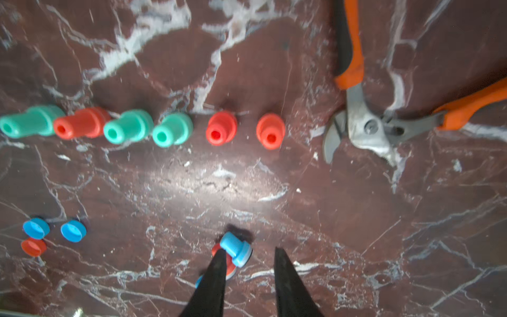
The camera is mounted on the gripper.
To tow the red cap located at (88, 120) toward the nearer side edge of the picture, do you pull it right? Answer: no
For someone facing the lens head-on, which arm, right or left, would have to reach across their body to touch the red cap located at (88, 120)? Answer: left
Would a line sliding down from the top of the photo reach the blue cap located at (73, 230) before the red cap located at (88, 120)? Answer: no
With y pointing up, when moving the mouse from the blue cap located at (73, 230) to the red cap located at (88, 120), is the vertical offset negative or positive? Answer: positive
